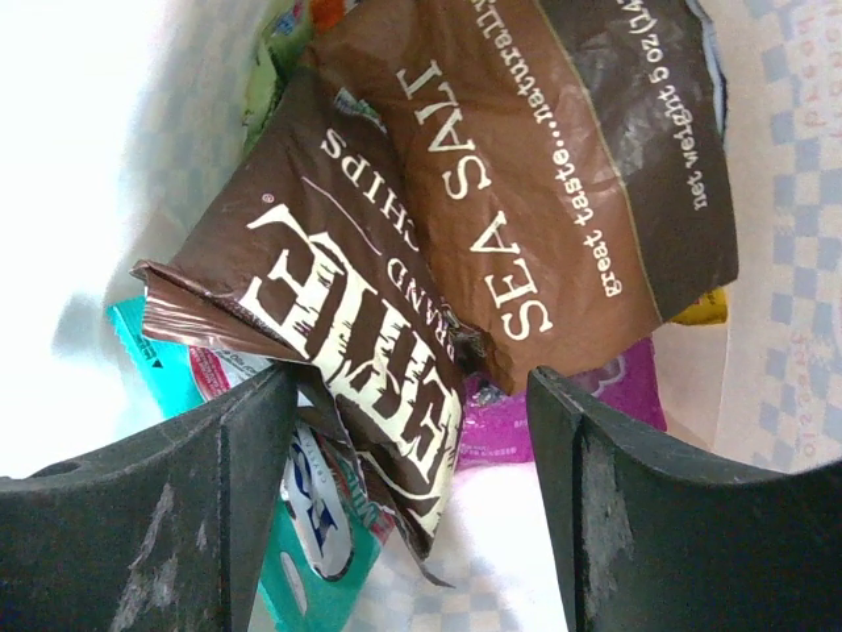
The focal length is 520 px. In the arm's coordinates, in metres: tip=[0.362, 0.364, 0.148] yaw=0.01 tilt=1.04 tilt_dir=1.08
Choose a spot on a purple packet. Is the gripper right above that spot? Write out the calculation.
Purple packet: pixel (495, 431)
Going straight down, the gripper lands at: (384, 364)
Offset right in the image ~ 0.096 m
Offset up in the image ~ -0.046 m
Image right, in the arm's axes = (cos(yaw), sin(yaw)) = (cos(0.01), sin(0.01)) = (1.000, 0.010)
Image up, in the arm's axes = (-sin(yaw), cos(yaw)) = (-0.010, 1.000)
Move = offset right * image right + offset up * image up = 0.096 * (1.000, 0.010) + (-0.046) * (-0.010, 1.000) = (0.096, -0.045) m
New position = tip + move = (0.362, 0.364) + (0.096, -0.045) = (0.458, 0.319) m
Distance to move = sqrt(0.096**2 + (-0.045)**2) = 0.106 m
Lined up (within 0.02 m)? 0.106 >= 0.02, so no
